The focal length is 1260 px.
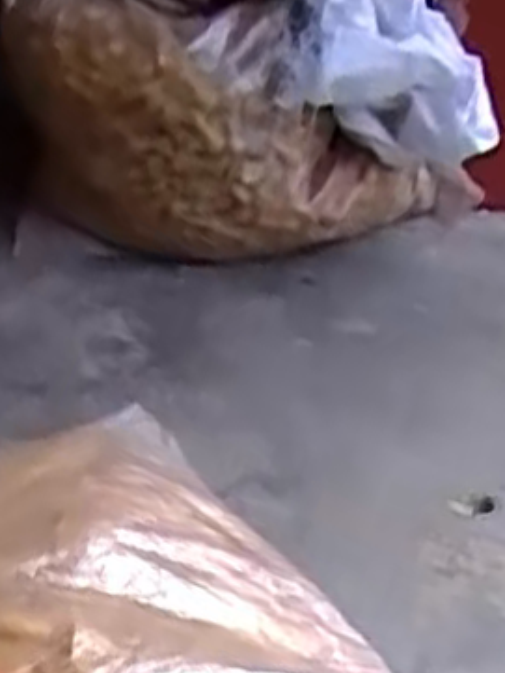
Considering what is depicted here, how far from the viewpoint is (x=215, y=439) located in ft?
3.791

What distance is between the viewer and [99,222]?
139.0 cm

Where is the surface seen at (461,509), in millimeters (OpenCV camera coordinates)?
(181, 149, 1084)

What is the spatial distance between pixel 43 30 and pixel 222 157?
0.767 ft

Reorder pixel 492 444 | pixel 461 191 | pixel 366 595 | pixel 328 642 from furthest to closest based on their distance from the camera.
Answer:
pixel 461 191 → pixel 492 444 → pixel 366 595 → pixel 328 642

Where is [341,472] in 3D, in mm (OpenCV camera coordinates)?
(79, 119, 1104)

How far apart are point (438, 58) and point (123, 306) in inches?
15.69

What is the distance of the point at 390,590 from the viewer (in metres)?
0.994

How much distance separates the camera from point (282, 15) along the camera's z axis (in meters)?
1.311

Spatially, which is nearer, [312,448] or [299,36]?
[312,448]

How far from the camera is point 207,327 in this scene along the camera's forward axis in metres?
1.293

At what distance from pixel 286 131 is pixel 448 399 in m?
0.355

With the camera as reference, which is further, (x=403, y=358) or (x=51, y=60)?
(x=51, y=60)

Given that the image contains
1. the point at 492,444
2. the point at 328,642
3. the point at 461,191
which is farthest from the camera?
the point at 461,191

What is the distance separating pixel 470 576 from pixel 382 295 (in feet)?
1.497

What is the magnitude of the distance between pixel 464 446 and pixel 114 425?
1.071 ft

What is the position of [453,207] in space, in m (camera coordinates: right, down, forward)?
(0.230, -0.145, 1.484)

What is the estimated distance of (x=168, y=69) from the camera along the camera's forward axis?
1.315 meters

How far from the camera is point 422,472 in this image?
3.659ft

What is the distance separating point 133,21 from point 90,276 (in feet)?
0.876

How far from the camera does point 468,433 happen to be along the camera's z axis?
1.123 metres

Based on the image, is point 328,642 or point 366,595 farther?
point 366,595

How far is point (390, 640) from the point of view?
941 mm
